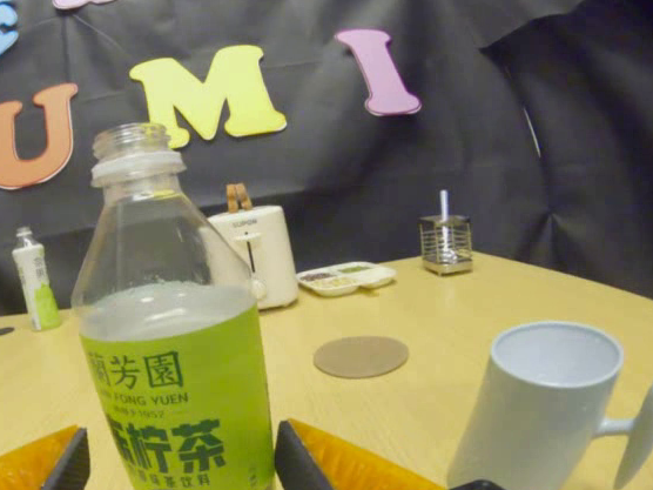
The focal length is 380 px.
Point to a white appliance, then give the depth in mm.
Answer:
(256, 255), 530 mm

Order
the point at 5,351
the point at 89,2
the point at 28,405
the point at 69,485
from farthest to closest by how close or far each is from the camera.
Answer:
the point at 89,2, the point at 5,351, the point at 28,405, the point at 69,485

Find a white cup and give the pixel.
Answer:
(536,411)

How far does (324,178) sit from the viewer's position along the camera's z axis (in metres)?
0.86

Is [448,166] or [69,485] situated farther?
[448,166]

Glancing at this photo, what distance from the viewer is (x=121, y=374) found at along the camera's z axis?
0.09 metres

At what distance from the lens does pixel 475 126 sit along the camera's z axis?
96.0 cm

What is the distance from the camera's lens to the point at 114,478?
0.16m

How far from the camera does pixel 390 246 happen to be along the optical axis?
91.2cm

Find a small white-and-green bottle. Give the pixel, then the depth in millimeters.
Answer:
[35,280], 507 millimeters

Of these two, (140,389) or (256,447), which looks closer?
(140,389)

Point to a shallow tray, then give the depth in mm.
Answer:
(347, 277), 637 mm

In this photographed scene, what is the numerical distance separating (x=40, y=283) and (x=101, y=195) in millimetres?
311

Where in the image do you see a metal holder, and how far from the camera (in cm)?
(446, 243), 65.1 cm

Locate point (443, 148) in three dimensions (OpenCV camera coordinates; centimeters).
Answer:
(32.9, -28.5, 93.8)

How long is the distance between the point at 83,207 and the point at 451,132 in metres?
0.96

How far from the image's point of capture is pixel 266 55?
2.728 feet

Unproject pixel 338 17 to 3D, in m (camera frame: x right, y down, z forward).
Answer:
(0.114, -0.720, 0.877)

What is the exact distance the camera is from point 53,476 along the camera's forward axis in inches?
2.80

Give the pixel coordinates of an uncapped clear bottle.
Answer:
(177, 382)

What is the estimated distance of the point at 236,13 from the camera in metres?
0.81

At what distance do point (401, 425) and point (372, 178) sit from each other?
0.73 metres
